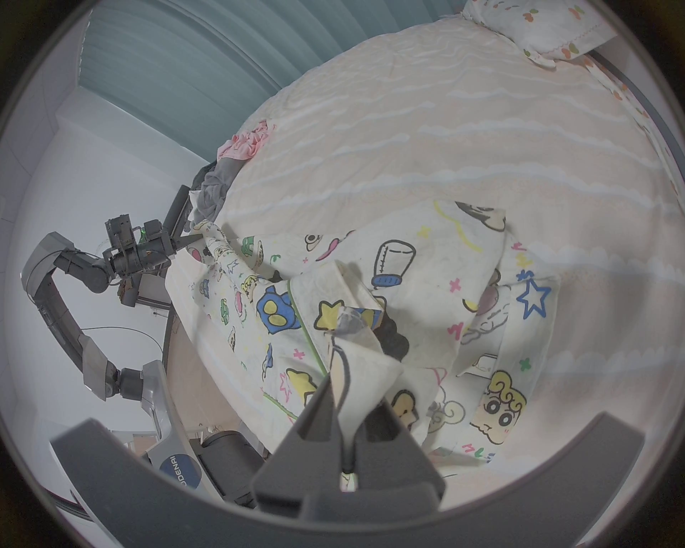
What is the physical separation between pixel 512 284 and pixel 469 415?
0.305 feet

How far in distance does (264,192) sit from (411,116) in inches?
11.48

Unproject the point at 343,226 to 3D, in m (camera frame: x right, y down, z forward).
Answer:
(0.002, -0.051, 0.195)

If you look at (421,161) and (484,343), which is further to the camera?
(421,161)

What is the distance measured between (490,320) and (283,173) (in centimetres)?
37.8

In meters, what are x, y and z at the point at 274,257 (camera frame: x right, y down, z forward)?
(-0.094, -0.024, 0.249)

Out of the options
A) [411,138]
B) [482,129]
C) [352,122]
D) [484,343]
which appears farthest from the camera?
[352,122]

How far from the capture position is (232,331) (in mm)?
257

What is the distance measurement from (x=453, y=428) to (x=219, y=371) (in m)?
0.352

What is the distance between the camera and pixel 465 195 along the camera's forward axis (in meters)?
0.133

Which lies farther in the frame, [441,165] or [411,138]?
[411,138]

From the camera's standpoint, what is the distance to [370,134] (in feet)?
0.738

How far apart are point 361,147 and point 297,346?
25.2cm

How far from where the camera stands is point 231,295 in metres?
0.265

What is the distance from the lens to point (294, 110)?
1.521 feet

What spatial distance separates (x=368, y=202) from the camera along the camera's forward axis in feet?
0.602

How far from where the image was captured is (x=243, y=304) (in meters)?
0.232

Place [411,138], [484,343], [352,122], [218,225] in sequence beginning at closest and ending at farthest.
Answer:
[484,343], [411,138], [352,122], [218,225]

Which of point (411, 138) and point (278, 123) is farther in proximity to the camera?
point (278, 123)

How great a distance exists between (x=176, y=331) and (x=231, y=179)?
248.3 cm

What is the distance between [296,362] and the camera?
0.412 feet

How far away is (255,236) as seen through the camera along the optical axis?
0.995 ft

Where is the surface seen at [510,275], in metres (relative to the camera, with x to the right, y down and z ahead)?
(0.104, 0.000, 0.090)
